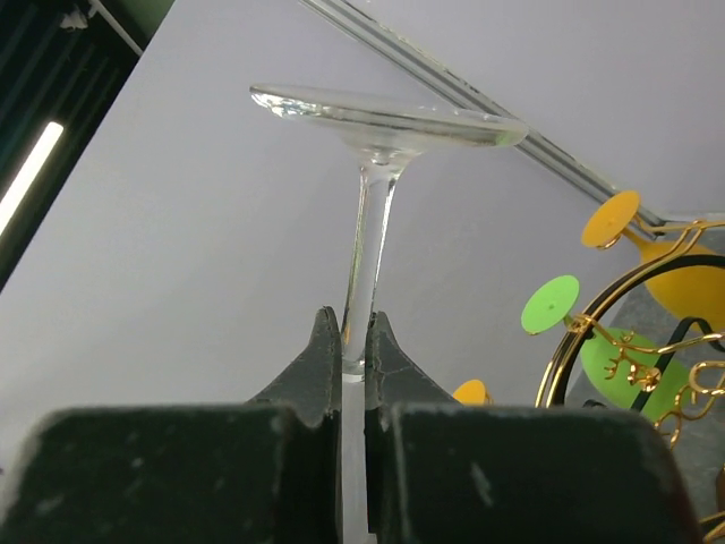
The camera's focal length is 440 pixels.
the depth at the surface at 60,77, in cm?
208.3

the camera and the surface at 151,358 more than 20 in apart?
yes

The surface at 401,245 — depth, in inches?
31.4

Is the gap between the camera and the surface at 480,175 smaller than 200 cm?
yes

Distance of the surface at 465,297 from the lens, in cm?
81.9

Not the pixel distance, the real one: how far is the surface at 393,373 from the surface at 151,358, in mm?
774

